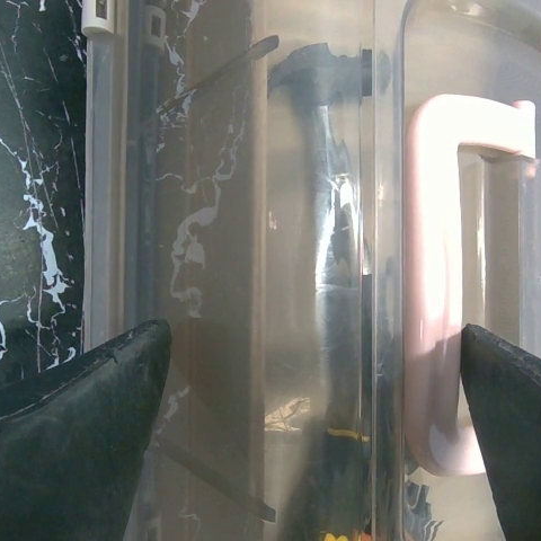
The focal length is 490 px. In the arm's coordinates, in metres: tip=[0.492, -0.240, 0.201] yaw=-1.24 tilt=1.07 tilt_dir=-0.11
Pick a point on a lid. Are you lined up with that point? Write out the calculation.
Lid: pixel (336, 225)
Spot straight below the gripper: (312, 333)
Error right in the image ≈ -0.013 m (as if seen from straight overhead; perspective puts the point's pixel right of the landing spot)
Error up in the image ≈ 0.028 m
Image right, in the arm's axes = (cos(yaw), sin(yaw)) = (cos(-1.24), sin(-1.24)) = (0.325, -0.946)
Image up, in the arm's axes = (-sin(yaw), cos(yaw)) = (0.946, 0.325)
Move = error right × image right + error up × image up = -0.013 × (0.325, -0.946) + 0.028 × (0.946, 0.325) = (0.022, 0.021) m
Target = tip + move = (0.492, -0.240) + (0.022, 0.021) = (0.514, -0.219) m
Length of the move = √(0.022² + 0.021²) = 0.030 m
Lined up (within 0.02 m)? 0.030 ≥ 0.02, so no
